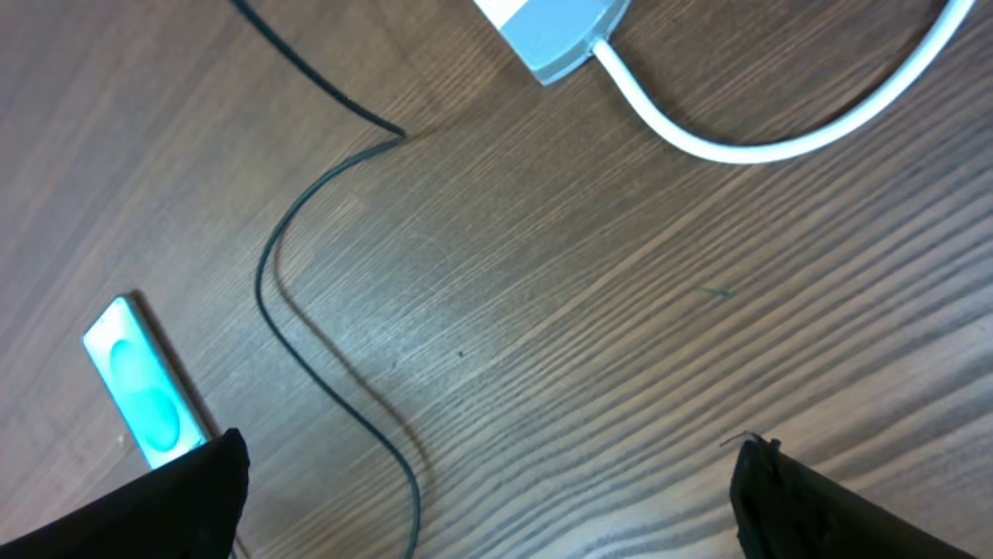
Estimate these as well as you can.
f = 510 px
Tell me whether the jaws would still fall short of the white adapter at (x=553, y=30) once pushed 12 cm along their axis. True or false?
True.

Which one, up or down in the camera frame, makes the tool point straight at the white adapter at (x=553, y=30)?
up

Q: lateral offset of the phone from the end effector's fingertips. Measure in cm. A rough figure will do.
29 left

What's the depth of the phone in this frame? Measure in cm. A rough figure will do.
38

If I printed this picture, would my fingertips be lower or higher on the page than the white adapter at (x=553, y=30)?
Lower.

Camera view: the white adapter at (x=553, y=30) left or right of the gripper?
right

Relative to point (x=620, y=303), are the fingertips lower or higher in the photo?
Lower.

